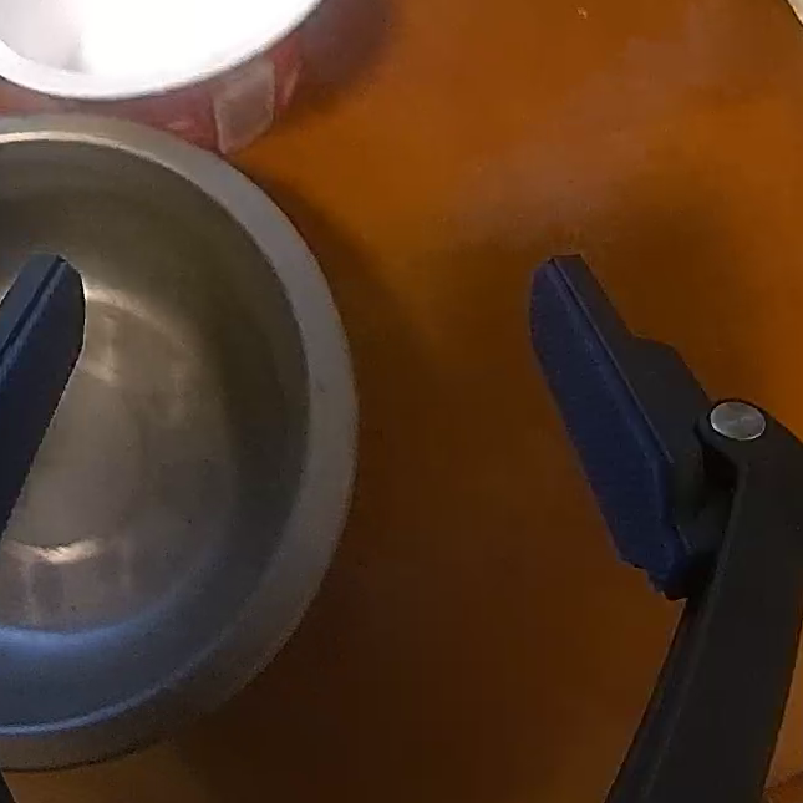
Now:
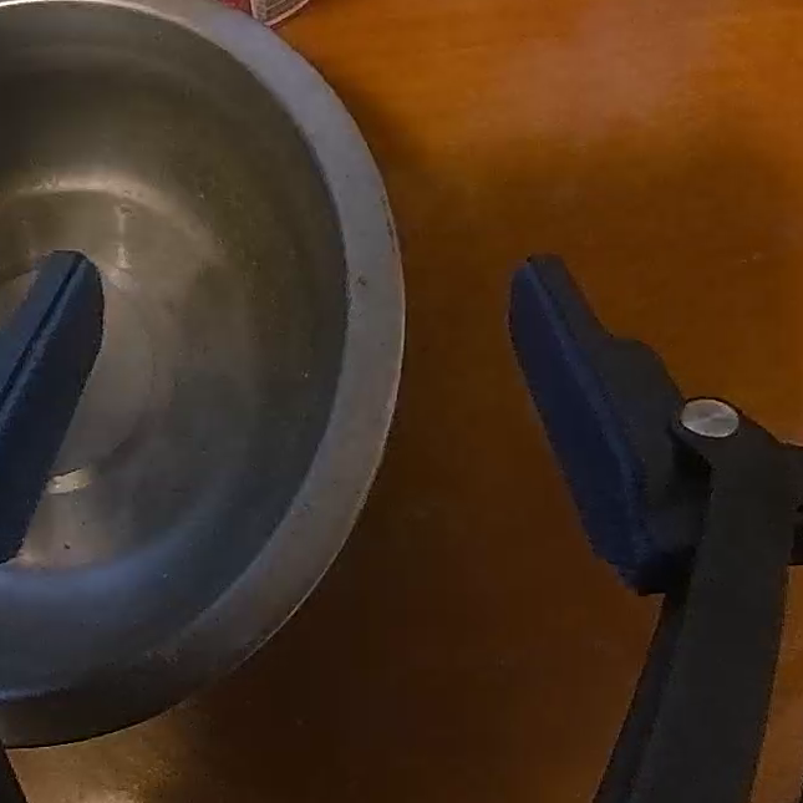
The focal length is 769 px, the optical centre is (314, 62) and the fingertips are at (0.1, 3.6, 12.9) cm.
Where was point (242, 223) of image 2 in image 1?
[213, 328]
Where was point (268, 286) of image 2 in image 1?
[239, 383]
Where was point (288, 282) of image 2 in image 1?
[256, 380]
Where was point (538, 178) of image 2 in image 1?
[480, 284]
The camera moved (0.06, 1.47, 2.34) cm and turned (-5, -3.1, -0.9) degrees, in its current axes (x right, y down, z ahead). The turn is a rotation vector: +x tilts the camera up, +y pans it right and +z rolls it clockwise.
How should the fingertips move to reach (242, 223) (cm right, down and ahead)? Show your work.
In image 1: (213, 328)
Lens distortion: too large to triangulate
Depth ≈ 14.7 cm
Right of the camera = (x − centre x) × depth ÷ focal length = (242 − 314) × 14.7 ÷ 769 = -1.4 cm
Down from the camera = (y − centre y) × depth ÷ focal length = (223 − 62) × 14.7 ÷ 769 = 3.1 cm
From the fingertips = (right, down, depth) − fingertips = (-1.4, 3.1, 14.7) − (0.1, 3.6, 12.9) = (-1.5, -0.5, 1.8) cm
Between the fingers? no
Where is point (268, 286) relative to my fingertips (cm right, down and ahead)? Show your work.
In image 1: (239, 383)
Lens distortion: too large to triangulate
Depth ≈ 14.1 cm
Right of the camera = (x − centre x) × depth ÷ focal length = (268 − 314) × 14.1 ÷ 769 = -0.8 cm
Down from the camera = (y − centre y) × depth ÷ focal length = (286 − 62) × 14.1 ÷ 769 = 4.1 cm
From the fingertips = (right, down, depth) − fingertips = (-0.8, 4.1, 14.1) − (0.1, 3.6, 12.9) = (-0.9, 0.5, 1.2) cm
Between the fingers? maybe
